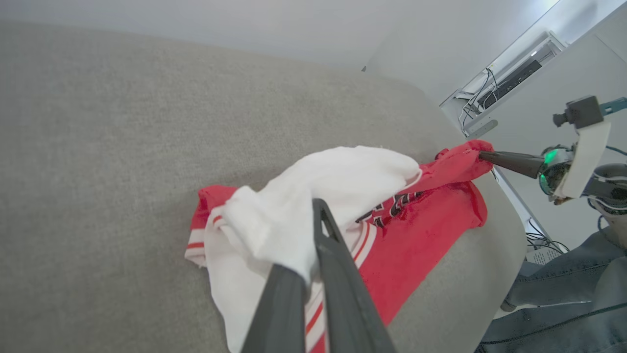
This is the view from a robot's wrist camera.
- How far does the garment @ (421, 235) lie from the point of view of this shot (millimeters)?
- 296 mm
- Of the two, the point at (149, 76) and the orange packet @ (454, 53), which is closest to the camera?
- Not in frame
